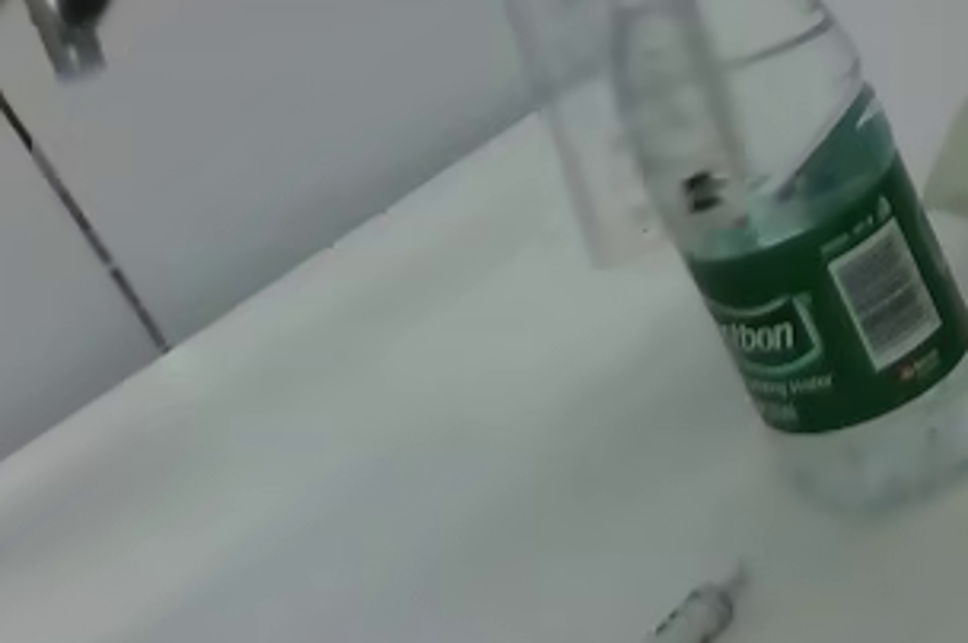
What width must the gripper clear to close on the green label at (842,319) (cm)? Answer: 5.5cm
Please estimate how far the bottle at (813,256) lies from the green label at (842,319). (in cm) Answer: 1.8cm
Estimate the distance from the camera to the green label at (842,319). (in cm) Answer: 45.8cm
